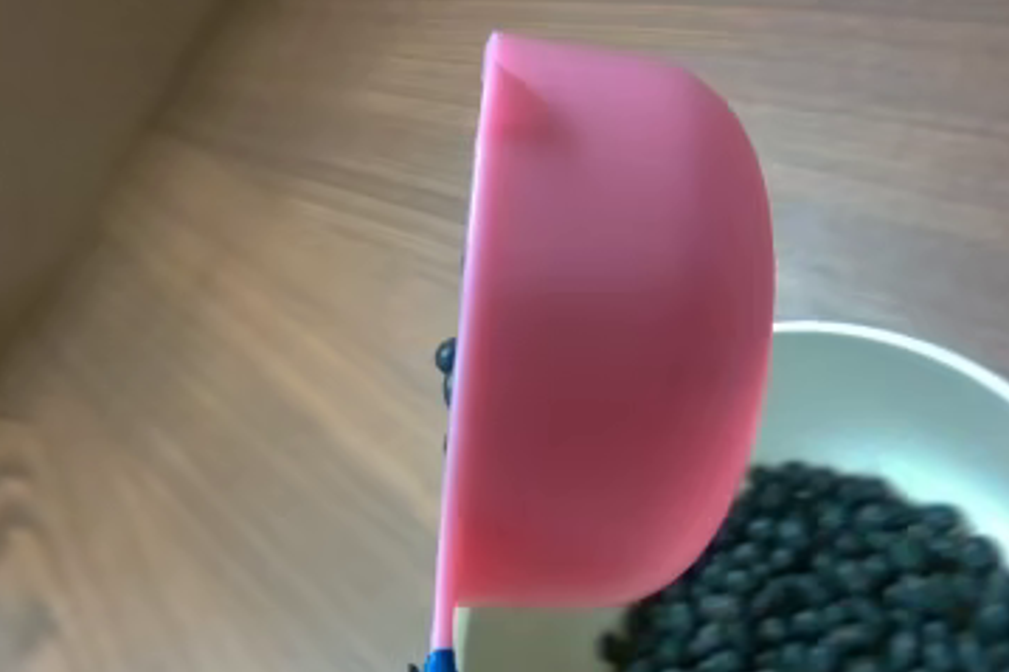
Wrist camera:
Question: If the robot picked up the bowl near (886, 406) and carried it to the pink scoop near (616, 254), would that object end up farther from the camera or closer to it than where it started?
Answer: closer

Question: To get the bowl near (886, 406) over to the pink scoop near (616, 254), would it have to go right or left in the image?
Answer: left

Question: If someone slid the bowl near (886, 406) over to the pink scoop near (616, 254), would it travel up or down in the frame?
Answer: up

